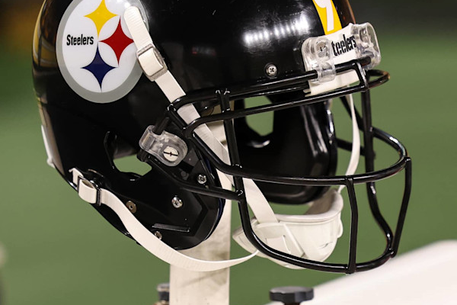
<question>In the real world, how long is the chin strap buckle near (86, 187)? Round it. Answer in a sentence.</question>
<answer>The actual length of the chin strap buckle near (86, 187) is close to 4 cm.</answer>
